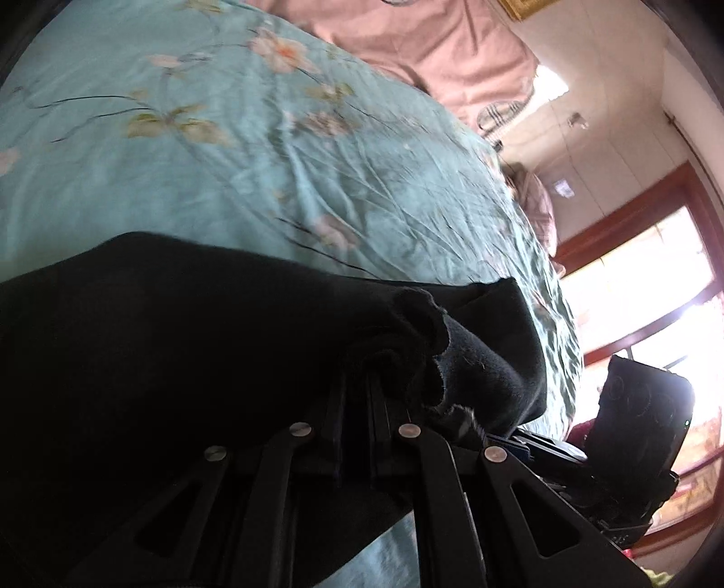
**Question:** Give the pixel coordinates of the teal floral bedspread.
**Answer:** (190, 171)

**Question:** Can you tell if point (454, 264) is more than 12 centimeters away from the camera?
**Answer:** Yes.

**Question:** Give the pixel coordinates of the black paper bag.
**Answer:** I don't see the black paper bag anywhere in the frame.

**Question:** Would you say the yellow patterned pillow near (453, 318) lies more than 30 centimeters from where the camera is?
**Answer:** I can't see the yellow patterned pillow here.

